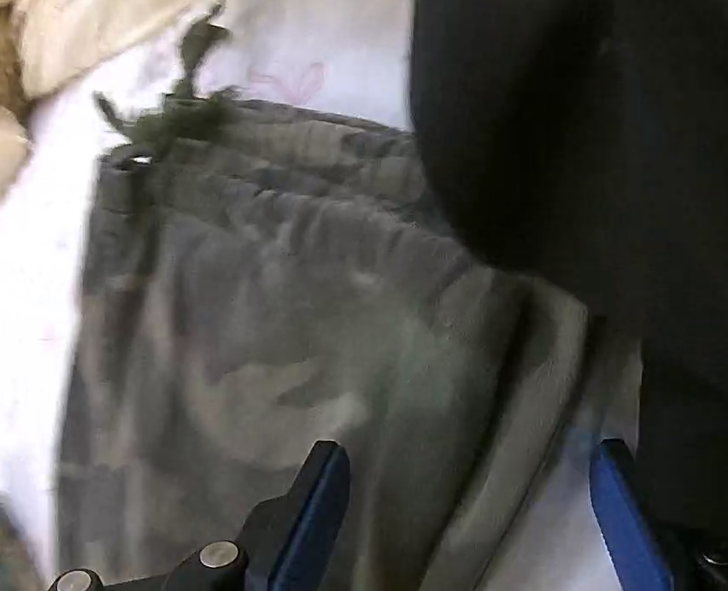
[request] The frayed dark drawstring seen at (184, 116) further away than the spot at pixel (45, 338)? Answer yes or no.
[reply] no
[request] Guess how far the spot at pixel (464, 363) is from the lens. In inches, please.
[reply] 4.8 inches
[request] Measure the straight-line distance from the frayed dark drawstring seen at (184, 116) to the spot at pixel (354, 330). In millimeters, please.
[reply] 128 millimeters
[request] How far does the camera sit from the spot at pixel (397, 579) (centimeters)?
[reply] 12.8 centimeters
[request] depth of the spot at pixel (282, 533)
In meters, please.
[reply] 0.081 meters
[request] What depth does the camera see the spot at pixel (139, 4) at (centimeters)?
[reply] 33.6 centimeters
